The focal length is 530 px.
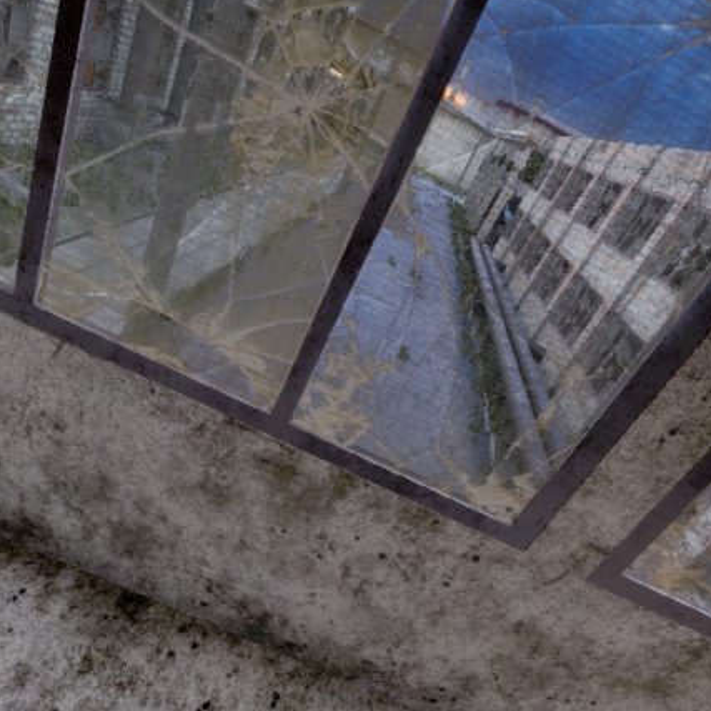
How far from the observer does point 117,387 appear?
4.76 ft

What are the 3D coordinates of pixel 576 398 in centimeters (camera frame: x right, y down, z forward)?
(674, 133, 1590)

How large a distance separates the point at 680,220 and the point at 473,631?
16.7 meters

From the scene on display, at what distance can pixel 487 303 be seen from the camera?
2279 centimetres

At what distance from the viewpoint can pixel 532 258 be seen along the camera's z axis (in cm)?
2916

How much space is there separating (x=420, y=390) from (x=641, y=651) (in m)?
13.7

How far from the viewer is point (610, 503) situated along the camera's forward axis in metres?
1.38

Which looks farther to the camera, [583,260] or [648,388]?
[583,260]

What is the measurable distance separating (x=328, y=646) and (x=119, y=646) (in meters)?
0.65

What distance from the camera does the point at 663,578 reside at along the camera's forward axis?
9222 millimetres

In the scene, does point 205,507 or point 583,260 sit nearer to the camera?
point 205,507

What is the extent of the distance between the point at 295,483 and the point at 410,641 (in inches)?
27.2

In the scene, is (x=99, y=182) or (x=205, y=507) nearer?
(x=205, y=507)

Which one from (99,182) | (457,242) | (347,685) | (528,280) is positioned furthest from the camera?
(457,242)

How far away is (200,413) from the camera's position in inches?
57.0

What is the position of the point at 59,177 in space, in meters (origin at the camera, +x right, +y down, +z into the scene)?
(-0.68, -0.41, 1.27)

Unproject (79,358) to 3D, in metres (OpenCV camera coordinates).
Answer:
(-0.73, 0.01, 1.43)

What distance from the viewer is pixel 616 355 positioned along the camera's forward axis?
2489 cm

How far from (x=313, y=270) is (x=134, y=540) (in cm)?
1857

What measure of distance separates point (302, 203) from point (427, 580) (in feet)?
91.4

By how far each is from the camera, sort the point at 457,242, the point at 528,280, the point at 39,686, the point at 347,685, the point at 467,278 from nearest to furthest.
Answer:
1. the point at 39,686
2. the point at 347,685
3. the point at 528,280
4. the point at 467,278
5. the point at 457,242

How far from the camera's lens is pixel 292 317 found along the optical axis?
51.7 ft

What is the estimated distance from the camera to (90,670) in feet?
4.97
